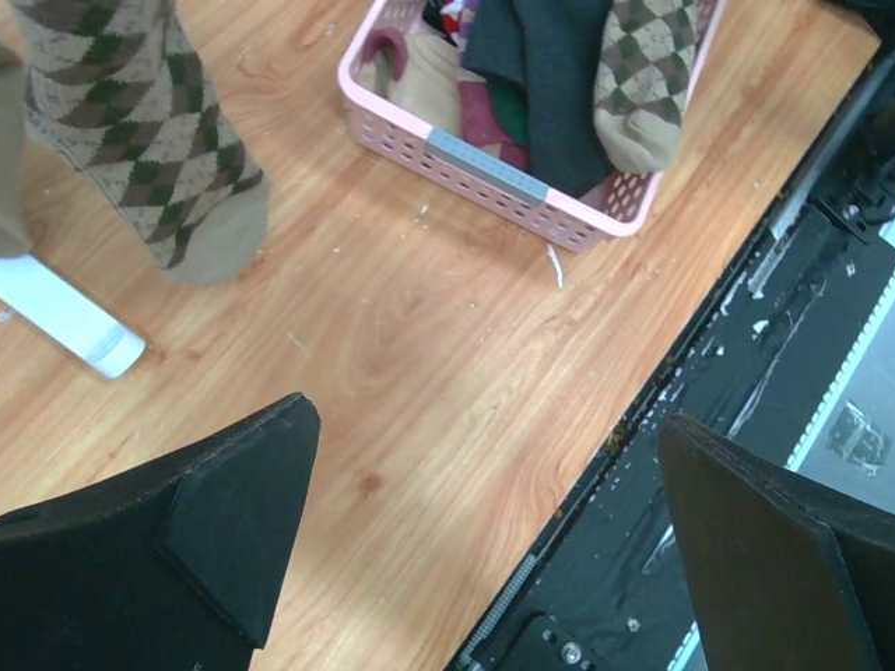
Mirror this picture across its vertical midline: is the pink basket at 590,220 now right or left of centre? left
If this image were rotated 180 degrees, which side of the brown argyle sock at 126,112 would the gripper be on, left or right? left
